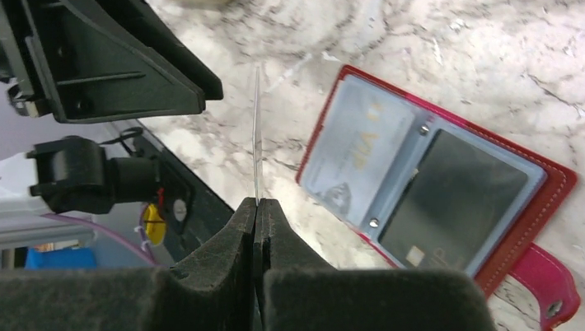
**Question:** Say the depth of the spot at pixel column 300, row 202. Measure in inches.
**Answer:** ~12.1 in

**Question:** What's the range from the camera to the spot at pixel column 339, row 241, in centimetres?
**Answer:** ~27.8 cm

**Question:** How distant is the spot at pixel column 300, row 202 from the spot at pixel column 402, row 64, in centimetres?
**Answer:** ~13.8 cm

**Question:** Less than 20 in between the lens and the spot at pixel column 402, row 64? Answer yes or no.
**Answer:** yes

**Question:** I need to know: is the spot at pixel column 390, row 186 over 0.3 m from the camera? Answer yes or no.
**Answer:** no

